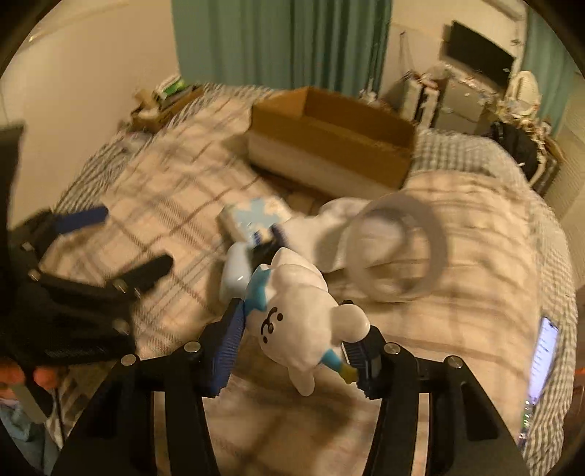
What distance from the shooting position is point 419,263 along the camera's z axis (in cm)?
18.2

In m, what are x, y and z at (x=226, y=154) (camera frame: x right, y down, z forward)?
(-0.095, -0.132, 0.300)

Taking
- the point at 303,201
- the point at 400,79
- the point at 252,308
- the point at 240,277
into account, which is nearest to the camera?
the point at 252,308

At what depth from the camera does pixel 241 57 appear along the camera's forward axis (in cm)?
107.0

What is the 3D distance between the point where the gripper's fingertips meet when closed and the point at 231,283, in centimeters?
5.6

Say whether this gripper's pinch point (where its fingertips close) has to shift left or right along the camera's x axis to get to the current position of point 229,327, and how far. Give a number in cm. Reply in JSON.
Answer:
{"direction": "left", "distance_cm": 2.7}

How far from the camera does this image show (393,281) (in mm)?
170

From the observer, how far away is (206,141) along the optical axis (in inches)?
12.03

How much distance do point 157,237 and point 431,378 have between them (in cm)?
22.3

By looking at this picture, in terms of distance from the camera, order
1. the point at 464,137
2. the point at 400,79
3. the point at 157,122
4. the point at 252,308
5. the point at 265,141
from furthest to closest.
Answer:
the point at 400,79
the point at 157,122
the point at 464,137
the point at 265,141
the point at 252,308

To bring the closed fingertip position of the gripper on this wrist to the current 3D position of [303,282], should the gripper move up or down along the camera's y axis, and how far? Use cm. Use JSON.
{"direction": "up", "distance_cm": 1.9}

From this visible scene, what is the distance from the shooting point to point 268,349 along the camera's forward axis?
0.317 ft

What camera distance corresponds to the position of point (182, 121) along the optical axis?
0.397 metres

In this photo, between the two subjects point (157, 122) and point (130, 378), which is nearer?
point (130, 378)

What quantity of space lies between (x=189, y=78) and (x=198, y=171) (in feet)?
3.249

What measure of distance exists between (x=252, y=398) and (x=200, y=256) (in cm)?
13.6

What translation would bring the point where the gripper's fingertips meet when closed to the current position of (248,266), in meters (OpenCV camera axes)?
(-0.036, -0.020, 0.046)

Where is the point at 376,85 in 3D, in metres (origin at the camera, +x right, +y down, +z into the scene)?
(0.838, -1.588, 1.719)

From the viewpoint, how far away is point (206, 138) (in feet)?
1.022

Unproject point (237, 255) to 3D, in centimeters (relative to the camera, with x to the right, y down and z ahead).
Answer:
(-4.3, 0.8, 17.5)

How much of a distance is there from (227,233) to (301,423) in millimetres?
184

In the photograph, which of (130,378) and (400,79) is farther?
(400,79)

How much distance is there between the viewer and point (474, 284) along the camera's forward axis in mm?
143

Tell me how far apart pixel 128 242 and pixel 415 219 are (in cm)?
25.2

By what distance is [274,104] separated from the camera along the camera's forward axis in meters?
0.294

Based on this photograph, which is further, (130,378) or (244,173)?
(244,173)

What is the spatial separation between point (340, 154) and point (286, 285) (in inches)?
7.63
